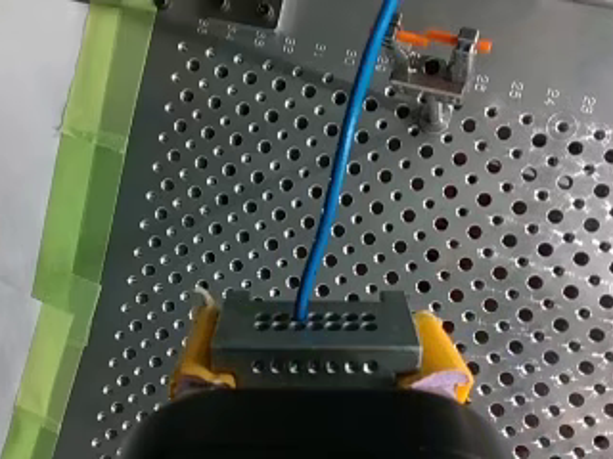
- Distance to pixel (156,280) exceeds distance to pixel (543,75) by how much? Answer in a sentence.
- From the camera, pixel (156,280) is more distant than pixel (543,75) by 2.3 in.
- Distance to pixel (497,287) exceeds distance to pixel (441,345) by how much? Answer in a sentence.
- From the camera, pixel (497,287) is more distant than pixel (441,345) by 8.8 in.
- Estimate depth: pixel (23,64). Answer in a sentence.
- The distance between the lens and pixel (23,64) is 16.1 in.
- what depth is pixel (374,226) at
Answer in a sentence.
- The camera sees pixel (374,226) at a depth of 14.1 in.
- Roughly how far is pixel (543,75) from pixel (23,64) in the actual scene? Answer in a sentence.
- The Euclidean distance from pixel (543,75) to pixel (23,64) measures 13.5 in.
- What's the 3D distance pixel (497,287) to pixel (516,178)? Answer in a sentence.
- Taking depth into account, pixel (497,287) and pixel (516,178) are 2.6 in apart.
- What is the distance between the camera and pixel (516,178)? Answer in a sentence.
- Seen from the camera, pixel (516,178) lies at a depth of 13.4 in.
- distance pixel (441,345) and pixel (374,226)
Answer in a sentence.
- In the real scene, pixel (441,345) and pixel (374,226) are separated by 9.5 in, point to point.
